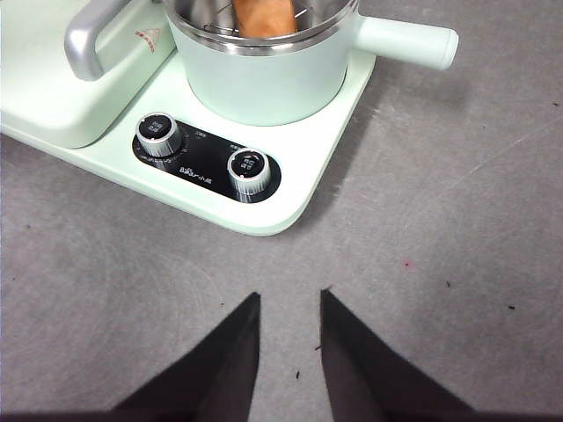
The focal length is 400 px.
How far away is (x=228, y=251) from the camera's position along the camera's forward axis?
0.357 meters

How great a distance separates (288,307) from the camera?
0.333 metres

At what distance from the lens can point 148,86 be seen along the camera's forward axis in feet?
1.220

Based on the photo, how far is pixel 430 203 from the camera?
0.379m

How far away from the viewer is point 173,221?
0.371 metres

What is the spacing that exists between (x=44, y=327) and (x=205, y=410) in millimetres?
324

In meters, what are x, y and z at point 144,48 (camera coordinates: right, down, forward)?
(-0.128, -0.144, 0.356)

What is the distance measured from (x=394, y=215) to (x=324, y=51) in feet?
0.531

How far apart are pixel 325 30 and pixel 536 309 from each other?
0.922ft

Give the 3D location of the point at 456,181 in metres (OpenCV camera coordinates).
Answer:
(0.165, -0.028, 0.390)

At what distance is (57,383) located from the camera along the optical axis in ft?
1.005

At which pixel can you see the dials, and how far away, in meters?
[248,170], 0.312 meters

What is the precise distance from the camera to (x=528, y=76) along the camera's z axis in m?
0.454

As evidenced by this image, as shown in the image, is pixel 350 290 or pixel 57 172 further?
pixel 57 172

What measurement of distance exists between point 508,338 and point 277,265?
19.6 centimetres

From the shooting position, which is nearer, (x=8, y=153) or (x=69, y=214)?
(x=69, y=214)

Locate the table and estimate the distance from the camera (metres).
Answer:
[457, 265], 0.350 metres

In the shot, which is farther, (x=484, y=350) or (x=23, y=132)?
(x=23, y=132)

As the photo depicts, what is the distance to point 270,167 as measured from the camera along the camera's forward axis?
1.081 feet

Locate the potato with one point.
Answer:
(265, 14)
